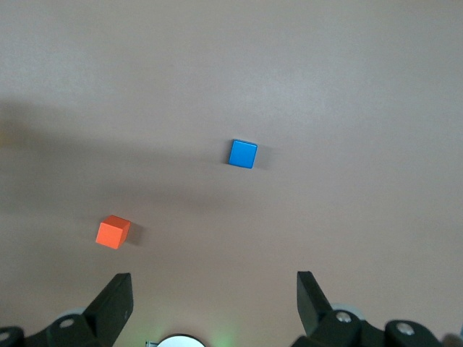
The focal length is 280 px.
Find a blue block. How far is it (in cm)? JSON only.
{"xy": [241, 153], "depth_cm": 56.9}
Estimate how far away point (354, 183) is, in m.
0.622
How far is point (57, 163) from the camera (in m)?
0.627
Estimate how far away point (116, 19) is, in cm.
56.5
